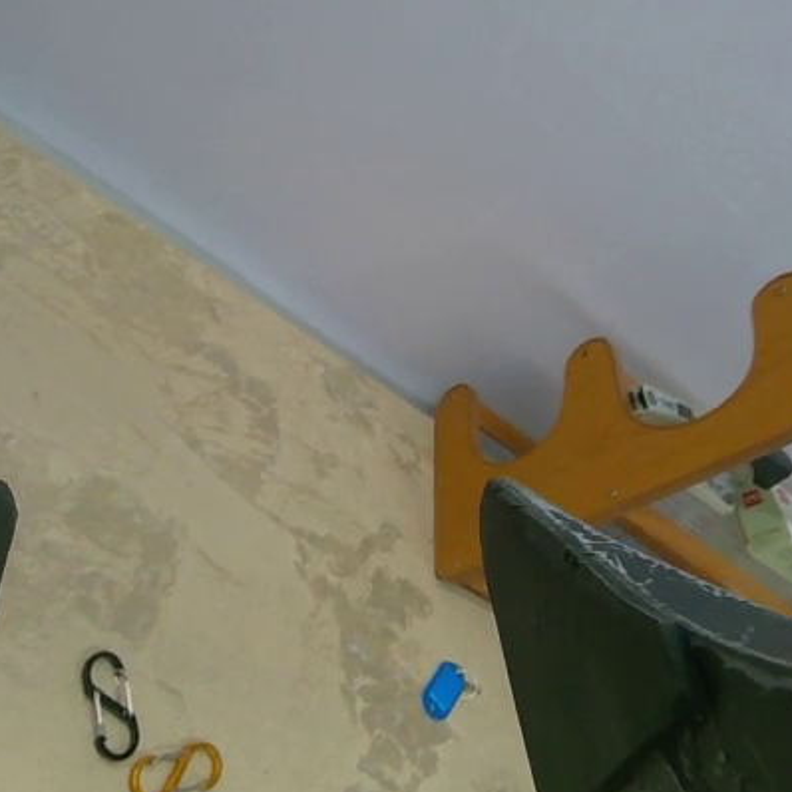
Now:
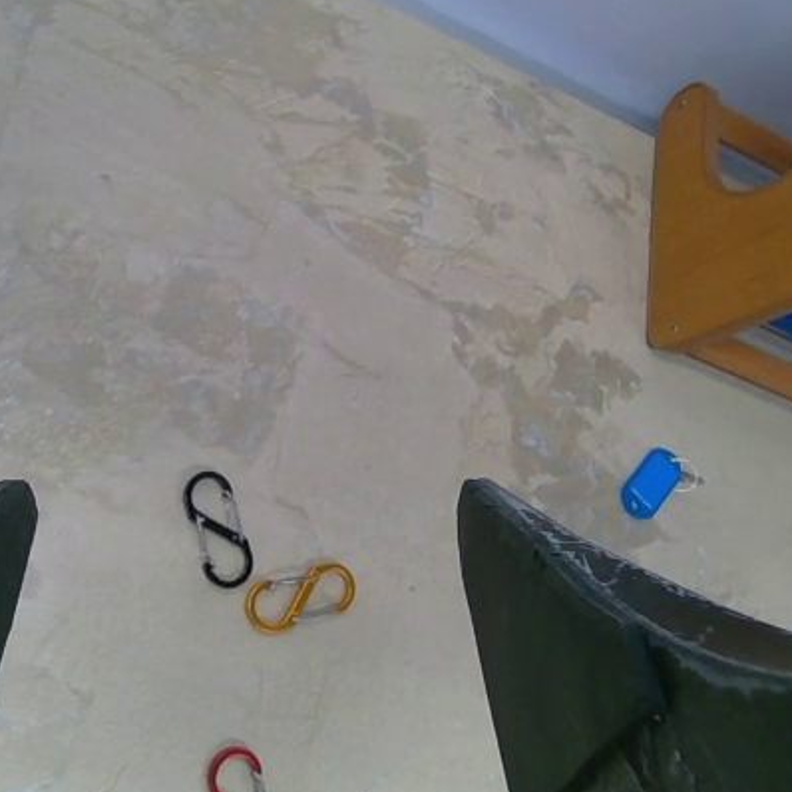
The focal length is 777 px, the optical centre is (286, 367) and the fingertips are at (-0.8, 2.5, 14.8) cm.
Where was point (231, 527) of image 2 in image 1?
[121, 703]
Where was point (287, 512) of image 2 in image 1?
[167, 694]
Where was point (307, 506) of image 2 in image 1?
[183, 690]
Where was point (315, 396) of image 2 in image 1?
[191, 595]
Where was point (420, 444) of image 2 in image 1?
[272, 643]
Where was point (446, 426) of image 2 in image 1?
[291, 630]
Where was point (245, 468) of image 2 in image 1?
[134, 652]
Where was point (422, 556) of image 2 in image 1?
[274, 742]
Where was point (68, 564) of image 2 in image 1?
out of view
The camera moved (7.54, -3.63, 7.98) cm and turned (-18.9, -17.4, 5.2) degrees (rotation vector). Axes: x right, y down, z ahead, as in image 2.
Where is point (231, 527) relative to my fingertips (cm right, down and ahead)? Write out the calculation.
In image 1: (121, 703)
Lens distortion: small
Corrected for the turn = (121, 703) rotated by (18.9, 17.4, -5.2) degrees = (382, 426)
Parallax in x = 382 - 231 = 151 px
Pixels from centre = 382 - 286 = 96 px
Depth = (focal length * move right - pixels from centre * move ahead) / parallax = (777 * 7.54 - 96 * 7.98) / 151 = (5858.58 - 766.08) / 151 = 5092.5 / 151 = 33.7 cm
Right of the camera = (x - centre x) * depth / focal length = (231 - 286) * 33.7 / 777 = -2.4 cm
Down from the camera = (y - centre y) * depth / focal length = (527 - 367) * 33.7 / 777 = 6.9 cm
Offset = (right, down, depth) - fingertips = (-2.4, 6.9, 33.7) - (-0.8, 2.5, 14.8) = (-1.6, 4.4, 18.9) cm
Between the fingers? no
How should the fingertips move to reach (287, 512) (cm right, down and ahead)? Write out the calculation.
In image 1: (167, 694)
Lens distortion: small
Corrected for the turn = (167, 694) rotated by (18.9, 17.4, -5.2) degrees = (423, 418)
Parallax in x = 423 - 287 = 136 px
Pixels from centre = 423 - 286 = 137 px
Depth = (focal length * move right - pixels from centre * move ahead) / parallax = (777 * 7.54 - 137 * 7.98) / 136 = (5858.58 - 1093.26) / 136 = 4765.32 / 136 = 35.0 cm
Right of the camera = (x - centre x) * depth / focal length = (287 - 286) * 35.0 / 777 = 0.0 cm
Down from the camera = (y - centre y) * depth / focal length = (512 - 367) * 35.0 / 777 = 6.5 cm
Offset = (right, down, depth) - fingertips = (0.0, 6.5, 35.0) - (-0.8, 2.5, 14.8) = (0.8, 4.0, 20.2) cm
Between the fingers? no
